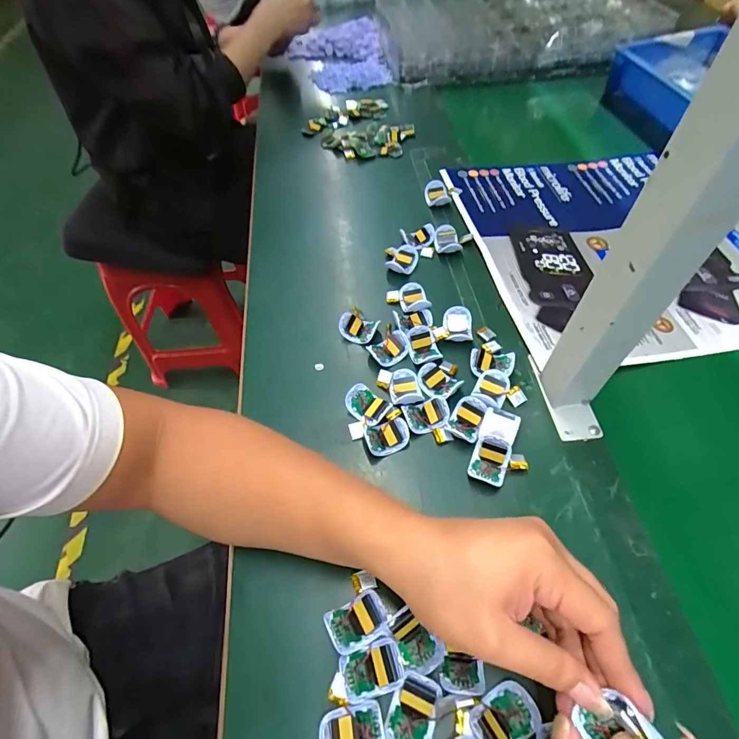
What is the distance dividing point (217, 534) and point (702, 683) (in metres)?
0.354

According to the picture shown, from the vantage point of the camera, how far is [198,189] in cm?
84.0

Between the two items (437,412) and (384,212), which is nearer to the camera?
(437,412)

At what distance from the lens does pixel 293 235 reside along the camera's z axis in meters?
0.622

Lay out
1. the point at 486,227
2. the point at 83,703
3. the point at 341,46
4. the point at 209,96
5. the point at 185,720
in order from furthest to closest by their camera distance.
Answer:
the point at 341,46, the point at 209,96, the point at 486,227, the point at 185,720, the point at 83,703

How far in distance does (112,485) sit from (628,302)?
381 mm

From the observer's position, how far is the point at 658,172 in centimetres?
23.5

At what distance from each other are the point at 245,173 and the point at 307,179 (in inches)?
9.77

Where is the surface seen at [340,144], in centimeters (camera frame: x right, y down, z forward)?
(-4.8, -36.6, 68.9)

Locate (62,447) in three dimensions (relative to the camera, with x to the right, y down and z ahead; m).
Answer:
(-0.194, 0.050, 0.268)

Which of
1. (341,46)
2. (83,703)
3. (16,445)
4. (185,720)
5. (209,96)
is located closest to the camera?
(16,445)

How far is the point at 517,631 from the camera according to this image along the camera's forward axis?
224 millimetres

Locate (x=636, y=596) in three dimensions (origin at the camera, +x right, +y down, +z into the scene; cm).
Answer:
(19.7, 16.8, 31.4)

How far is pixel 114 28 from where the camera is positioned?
565mm

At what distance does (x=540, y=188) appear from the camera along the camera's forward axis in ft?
2.007

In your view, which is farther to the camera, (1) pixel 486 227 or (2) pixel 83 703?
(1) pixel 486 227

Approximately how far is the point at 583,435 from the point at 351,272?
1.040ft

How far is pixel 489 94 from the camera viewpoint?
81.8 centimetres

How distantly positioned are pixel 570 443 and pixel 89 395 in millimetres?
391

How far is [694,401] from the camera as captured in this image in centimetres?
40.4

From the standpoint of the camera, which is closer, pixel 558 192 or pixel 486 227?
pixel 486 227

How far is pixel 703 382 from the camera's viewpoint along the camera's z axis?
0.414 meters

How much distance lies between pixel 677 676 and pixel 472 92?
896 millimetres
